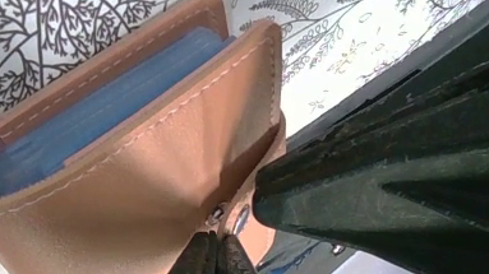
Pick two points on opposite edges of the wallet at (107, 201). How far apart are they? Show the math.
Physical size ≈ 7.5 cm
Edges: (6, 267), (278, 92)
Size in pixels = √((278 - 6)² + (267 - 92)²) = 323 px
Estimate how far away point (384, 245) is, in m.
0.134
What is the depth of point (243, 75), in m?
0.125
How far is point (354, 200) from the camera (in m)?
0.125
